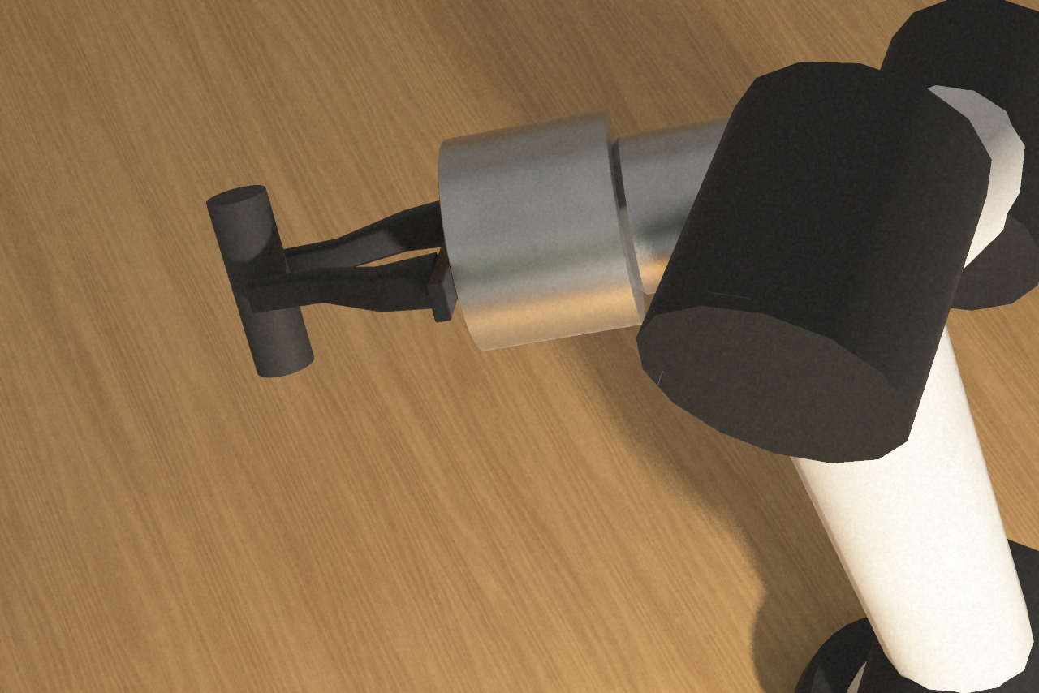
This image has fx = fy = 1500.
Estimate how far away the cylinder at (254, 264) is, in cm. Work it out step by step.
Actual size ≈ 7.5 cm
Endpoints: (233, 188), (286, 374)
Size in the image = √((286 - 233)² + (374 - 188)²) = 193 px
Depth = focal length × actual size / size in the image = 1500 × 7.5 / 193 = 58.3 cm
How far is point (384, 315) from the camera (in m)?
0.859
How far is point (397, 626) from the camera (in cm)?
77.9
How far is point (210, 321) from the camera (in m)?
0.856
